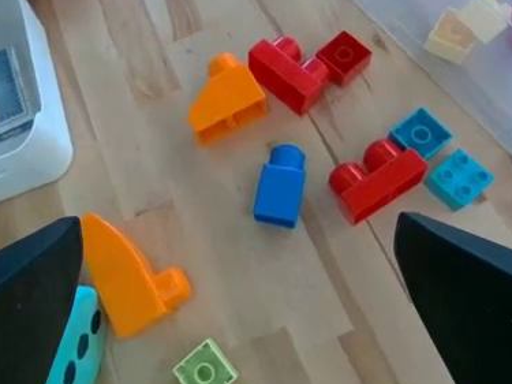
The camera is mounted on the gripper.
Which direction on screen, down or up, brings the small green square tile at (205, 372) to the orange block at (230, 105)?
up
Which lateral direction increases the gripper's distance from the small green square tile?
right
The location of the small green square tile at (205, 372): how do I move the blue peg block at (421, 133) there, using the camera's left/right, up/down and forward/back?
16.3 cm to the left / 16.6 cm down / 3.2 cm back
I need the blue peg block at (421, 133) at the orange block at (230, 105). Do I move it left or right in the picture?
left
